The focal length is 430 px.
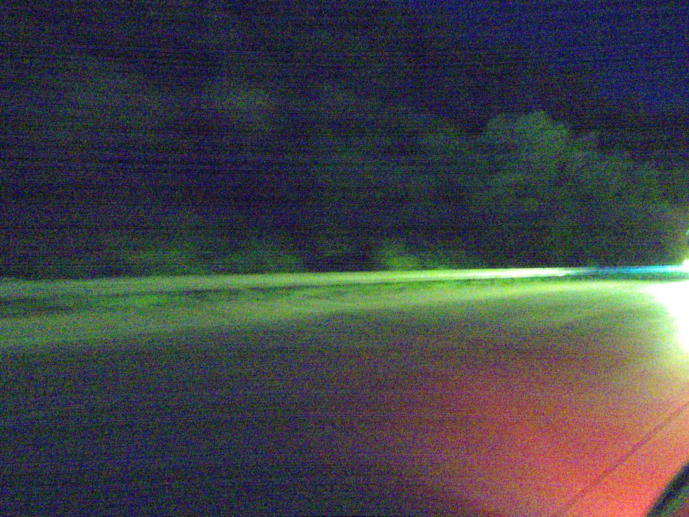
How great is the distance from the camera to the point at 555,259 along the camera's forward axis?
2995 cm

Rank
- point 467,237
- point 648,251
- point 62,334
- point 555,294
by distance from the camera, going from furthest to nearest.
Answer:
point 648,251 → point 467,237 → point 555,294 → point 62,334

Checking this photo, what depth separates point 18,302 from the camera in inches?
438

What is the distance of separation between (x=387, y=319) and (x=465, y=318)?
185 centimetres

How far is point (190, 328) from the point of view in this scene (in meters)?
8.28

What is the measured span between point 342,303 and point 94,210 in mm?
7750

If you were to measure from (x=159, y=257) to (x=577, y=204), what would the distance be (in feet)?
105

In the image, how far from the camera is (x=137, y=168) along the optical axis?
15.8 meters

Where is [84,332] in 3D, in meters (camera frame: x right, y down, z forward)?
(-4.64, 1.27, 7.75)

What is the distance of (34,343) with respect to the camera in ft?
22.3

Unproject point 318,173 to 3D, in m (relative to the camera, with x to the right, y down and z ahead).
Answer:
(-1.32, -4.25, 22.21)

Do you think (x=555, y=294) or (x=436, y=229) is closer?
(x=555, y=294)

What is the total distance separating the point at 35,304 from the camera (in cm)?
1110

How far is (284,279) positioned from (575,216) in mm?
26465

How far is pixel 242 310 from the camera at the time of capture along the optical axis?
35.1 feet

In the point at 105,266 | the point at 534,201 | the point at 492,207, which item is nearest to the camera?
the point at 105,266

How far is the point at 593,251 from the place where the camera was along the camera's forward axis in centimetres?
3586

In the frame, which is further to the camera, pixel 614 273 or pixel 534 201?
pixel 614 273

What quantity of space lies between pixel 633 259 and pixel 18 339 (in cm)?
4378

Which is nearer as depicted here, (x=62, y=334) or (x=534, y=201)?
(x=62, y=334)

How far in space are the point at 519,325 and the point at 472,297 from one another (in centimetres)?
590

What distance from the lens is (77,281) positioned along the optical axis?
34.9 ft

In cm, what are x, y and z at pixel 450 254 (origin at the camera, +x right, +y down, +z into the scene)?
(572, -19, 2292)
